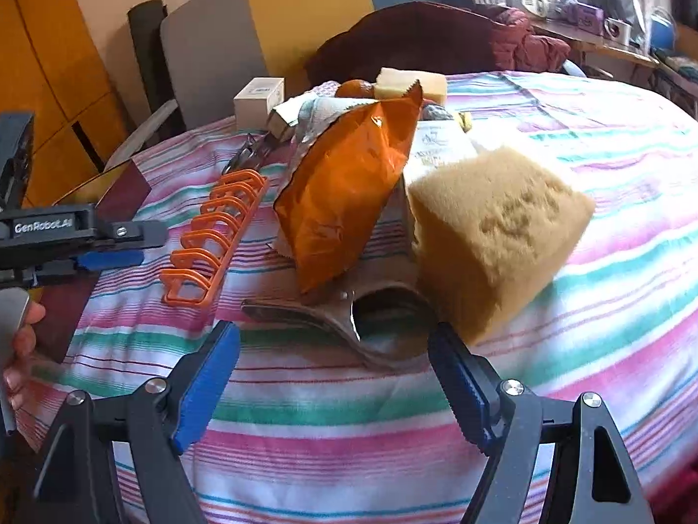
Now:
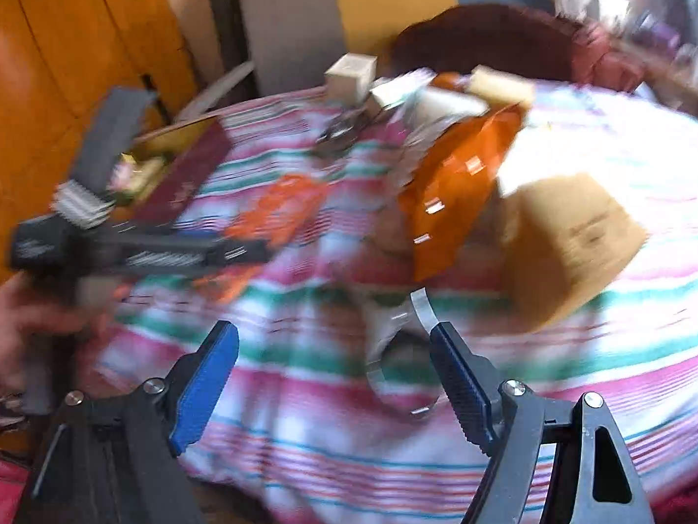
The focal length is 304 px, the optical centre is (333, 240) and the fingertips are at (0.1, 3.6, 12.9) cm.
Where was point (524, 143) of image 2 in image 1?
[438, 135]
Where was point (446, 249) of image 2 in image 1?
[339, 259]
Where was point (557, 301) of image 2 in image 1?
[483, 308]
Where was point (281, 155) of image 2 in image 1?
[192, 192]
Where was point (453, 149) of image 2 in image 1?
[336, 144]
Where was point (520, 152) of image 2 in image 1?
[432, 145]
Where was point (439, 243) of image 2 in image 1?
[329, 252]
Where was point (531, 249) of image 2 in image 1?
[441, 250]
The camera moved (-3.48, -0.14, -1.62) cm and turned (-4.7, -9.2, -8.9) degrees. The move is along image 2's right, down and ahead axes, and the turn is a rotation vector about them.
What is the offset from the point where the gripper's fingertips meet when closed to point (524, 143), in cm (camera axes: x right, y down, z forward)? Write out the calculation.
Same point in image 1: (438, 135)
Lens distortion: too large to triangulate
Estimated depth ~ 19.1 cm
Right of the camera ~ 14.7 cm
Down from the camera ~ -7.5 cm
Offset = (right, down, depth) - fingertips = (14.7, -7.5, 19.1) - (0.1, 3.6, 12.9) = (14.6, -11.1, 6.2) cm
Between the fingers? no
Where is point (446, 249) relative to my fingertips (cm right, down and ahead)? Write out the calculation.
Same point in image 1: (339, 259)
Lens distortion: too large to triangulate
Estimated depth ~ 17.4 cm
Right of the camera ~ 6.8 cm
Down from the camera ~ 0.5 cm
Offset = (right, down, depth) - fingertips = (6.8, 0.5, 17.4) - (0.1, 3.6, 12.9) = (6.7, -3.1, 4.5) cm
Between the fingers? no
